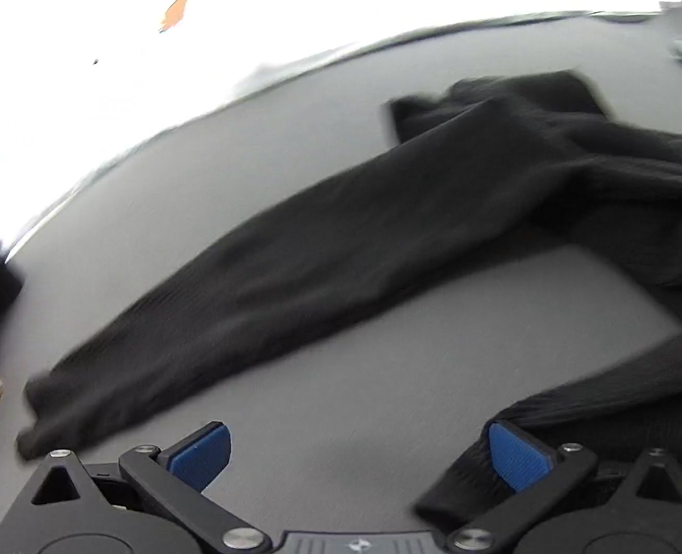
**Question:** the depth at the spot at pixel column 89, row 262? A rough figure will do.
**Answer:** 0.35 metres

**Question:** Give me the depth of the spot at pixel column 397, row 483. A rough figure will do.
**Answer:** 0.15 metres

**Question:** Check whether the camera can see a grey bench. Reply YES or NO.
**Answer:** YES

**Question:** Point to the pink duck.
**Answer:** No pink duck in view, so I can't say.

